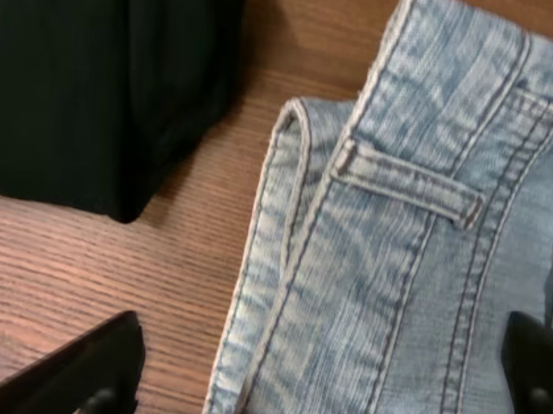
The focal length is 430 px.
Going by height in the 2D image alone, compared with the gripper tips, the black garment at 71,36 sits higher.
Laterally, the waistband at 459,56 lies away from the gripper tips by 4.1 cm to the right.
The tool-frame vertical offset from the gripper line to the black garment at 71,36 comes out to 5.6 cm up.
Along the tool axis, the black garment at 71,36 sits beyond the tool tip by 6.2 cm.
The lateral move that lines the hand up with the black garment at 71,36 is 7.5 cm to the left.
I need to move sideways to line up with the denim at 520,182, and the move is 6.7 cm to the right.
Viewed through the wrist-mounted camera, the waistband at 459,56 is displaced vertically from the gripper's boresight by 5.0 cm up.
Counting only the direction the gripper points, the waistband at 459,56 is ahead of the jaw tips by 6.1 cm.
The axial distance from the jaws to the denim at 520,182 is 6.1 cm.
